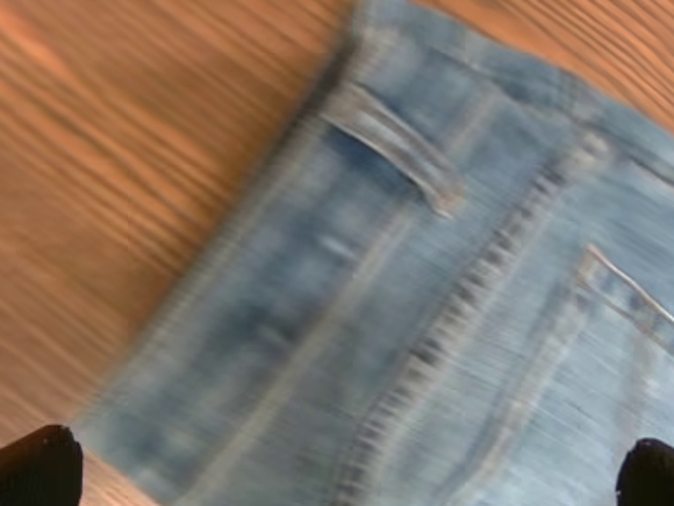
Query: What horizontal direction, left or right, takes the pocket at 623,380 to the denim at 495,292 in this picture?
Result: Left
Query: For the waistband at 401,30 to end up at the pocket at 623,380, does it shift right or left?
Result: Right
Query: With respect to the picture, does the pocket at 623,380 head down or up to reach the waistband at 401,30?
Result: Up
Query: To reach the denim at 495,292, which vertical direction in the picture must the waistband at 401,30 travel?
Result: Down
